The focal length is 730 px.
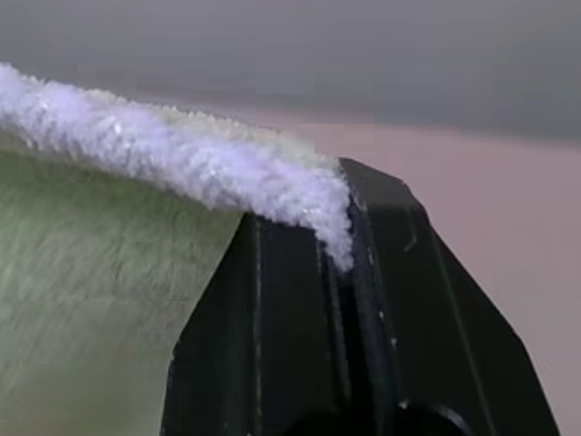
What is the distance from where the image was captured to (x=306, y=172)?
81 mm

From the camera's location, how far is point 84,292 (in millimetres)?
99

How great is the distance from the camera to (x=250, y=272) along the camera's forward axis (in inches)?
2.80

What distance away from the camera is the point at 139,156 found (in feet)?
0.264

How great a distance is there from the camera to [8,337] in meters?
0.106

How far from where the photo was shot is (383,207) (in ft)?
0.259

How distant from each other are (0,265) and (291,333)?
2.09 inches

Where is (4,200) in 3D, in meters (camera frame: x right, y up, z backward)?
(-0.038, 0.002, -0.097)

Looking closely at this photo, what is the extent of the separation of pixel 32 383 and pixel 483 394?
70 mm

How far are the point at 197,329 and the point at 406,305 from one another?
0.019 meters

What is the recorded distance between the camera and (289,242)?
0.075m

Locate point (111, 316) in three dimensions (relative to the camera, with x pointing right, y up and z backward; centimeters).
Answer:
(-2.4, -1.3, -9.9)

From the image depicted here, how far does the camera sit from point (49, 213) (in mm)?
96

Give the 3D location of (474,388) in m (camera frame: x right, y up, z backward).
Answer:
(0.016, -0.014, -0.065)

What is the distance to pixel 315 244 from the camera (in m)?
0.075
